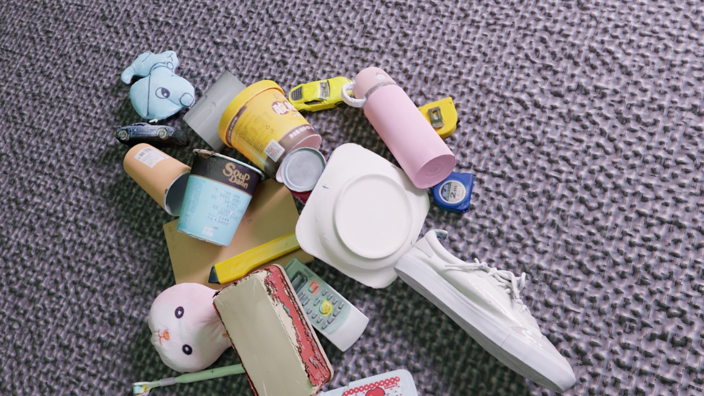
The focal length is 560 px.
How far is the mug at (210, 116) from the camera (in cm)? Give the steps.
Edge pixels: (245, 85), (199, 135)
Actual span ≈ 10.9 cm
Span in pixels = √((245 - 199)² + (135 - 85)²) = 68 px
Distance from the camera = focal length · actual span / span in pixels = 560 · 10.9 / 68 = 89.8 cm
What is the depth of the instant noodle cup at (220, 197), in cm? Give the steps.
Edge pixels: (228, 156), (200, 240)
Actual span ≈ 12.7 cm
Span in pixels = √((228 - 200)² + (240 - 156)²) = 89 px
Distance from the camera = focal length · actual span / span in pixels = 560 · 12.7 / 89 = 79.9 cm
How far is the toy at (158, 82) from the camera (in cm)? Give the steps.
Edge pixels: (143, 52), (172, 115)
Actual span ≈ 11.9 cm
Span in pixels = √((172 - 143)² + (115 - 52)²) = 69 px
Distance from the camera = focal length · actual span / span in pixels = 560 · 11.9 / 69 = 96.6 cm
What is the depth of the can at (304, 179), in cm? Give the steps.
Edge pixels: (320, 152), (294, 197)
Actual span ≈ 7.4 cm
Span in pixels = √((320 - 294)² + (197 - 152)²) = 52 px
Distance from the camera = focal length · actual span / span in pixels = 560 · 7.4 / 52 = 79.7 cm
